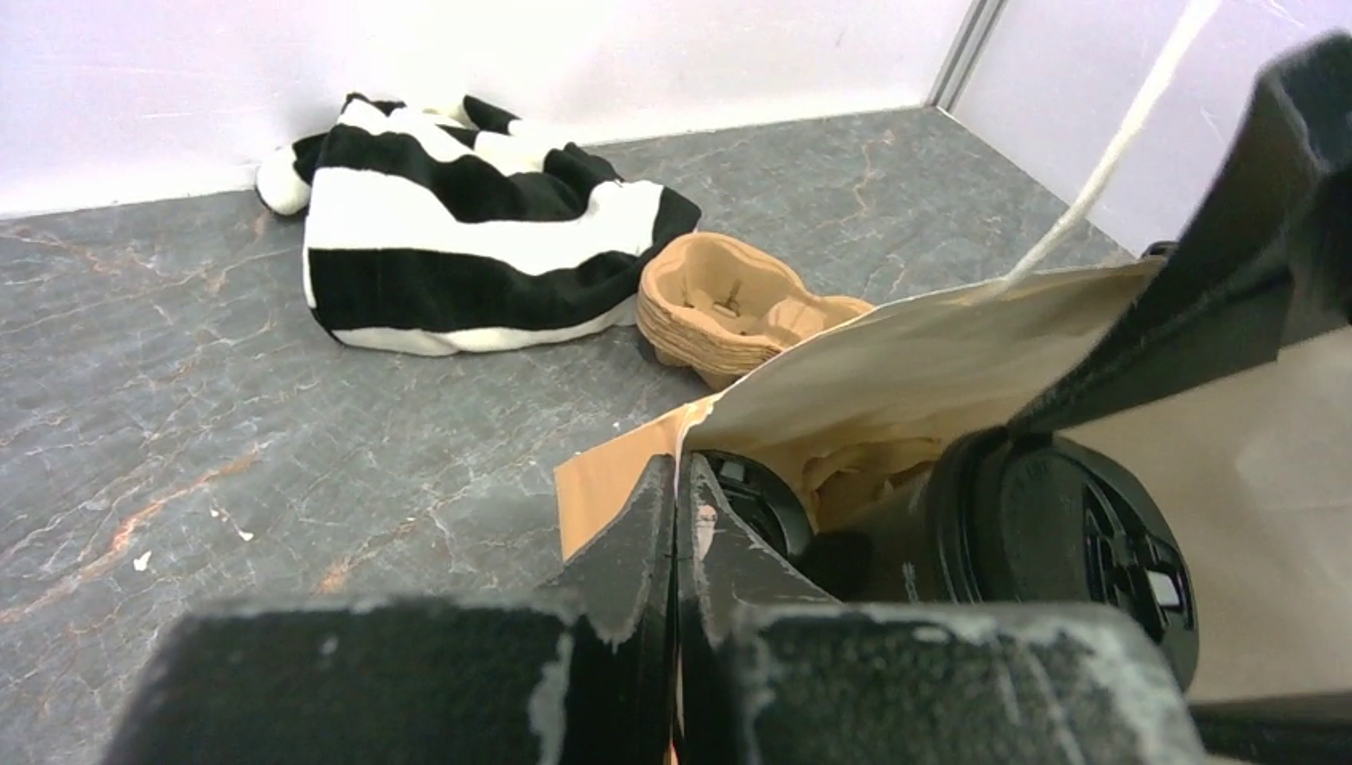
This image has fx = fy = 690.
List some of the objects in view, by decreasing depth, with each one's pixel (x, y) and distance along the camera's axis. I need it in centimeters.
black white striped cloth: [471, 227]; 46.8 cm
black round plastic lid: [1048, 518]; 18.8 cm

